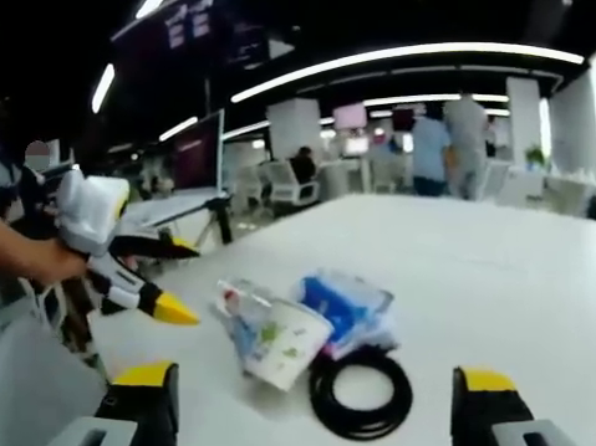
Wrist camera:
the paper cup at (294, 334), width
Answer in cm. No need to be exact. 6
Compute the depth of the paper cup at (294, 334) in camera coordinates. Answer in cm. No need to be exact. 25
